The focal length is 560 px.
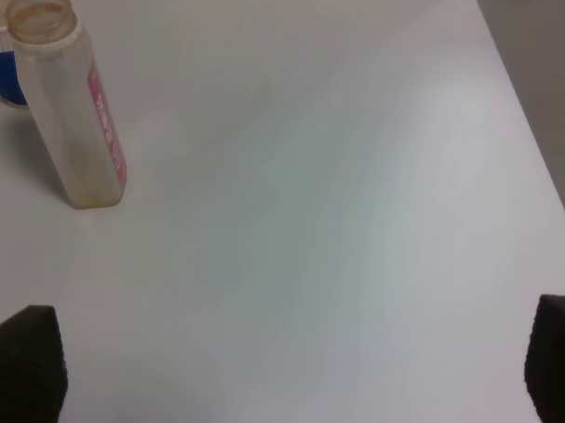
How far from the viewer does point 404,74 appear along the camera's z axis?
1.708ft

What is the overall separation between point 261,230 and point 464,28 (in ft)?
1.056

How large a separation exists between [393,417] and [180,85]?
326mm

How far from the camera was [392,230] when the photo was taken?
0.413 metres

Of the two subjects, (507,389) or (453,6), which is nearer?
(507,389)

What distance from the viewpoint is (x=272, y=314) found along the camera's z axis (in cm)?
36.8

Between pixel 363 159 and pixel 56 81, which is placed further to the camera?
pixel 363 159

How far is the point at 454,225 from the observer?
0.418m

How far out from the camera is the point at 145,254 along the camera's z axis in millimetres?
392

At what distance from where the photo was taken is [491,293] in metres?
0.384

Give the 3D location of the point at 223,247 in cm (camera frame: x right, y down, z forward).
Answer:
(-4.2, 2.6, 39.7)

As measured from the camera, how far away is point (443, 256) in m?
0.401

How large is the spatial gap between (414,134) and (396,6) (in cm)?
18.4

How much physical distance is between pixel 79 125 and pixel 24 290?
115mm

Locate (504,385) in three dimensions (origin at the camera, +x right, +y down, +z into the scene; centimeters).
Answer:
(13.6, 10.6, 34.5)

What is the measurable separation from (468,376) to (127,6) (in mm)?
465

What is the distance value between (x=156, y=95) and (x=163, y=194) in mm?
112

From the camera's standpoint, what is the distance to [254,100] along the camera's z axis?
49.1 cm

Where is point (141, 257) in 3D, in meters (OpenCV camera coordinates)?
(-0.098, 0.032, 0.390)

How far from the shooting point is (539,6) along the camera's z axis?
1.374 meters
